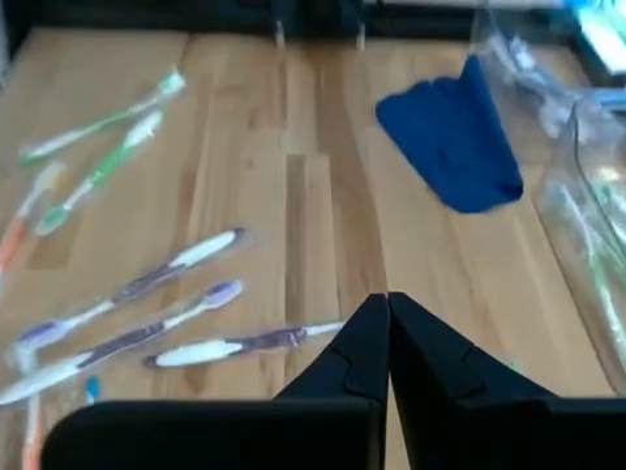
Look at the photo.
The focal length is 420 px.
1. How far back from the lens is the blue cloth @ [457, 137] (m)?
0.461 m
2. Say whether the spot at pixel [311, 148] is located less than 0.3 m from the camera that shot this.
No
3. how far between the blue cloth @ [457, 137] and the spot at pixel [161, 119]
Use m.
0.323 m
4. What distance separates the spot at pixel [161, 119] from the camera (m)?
0.468 m
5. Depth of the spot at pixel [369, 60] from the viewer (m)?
0.546 m
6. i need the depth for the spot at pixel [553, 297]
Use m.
0.356 m
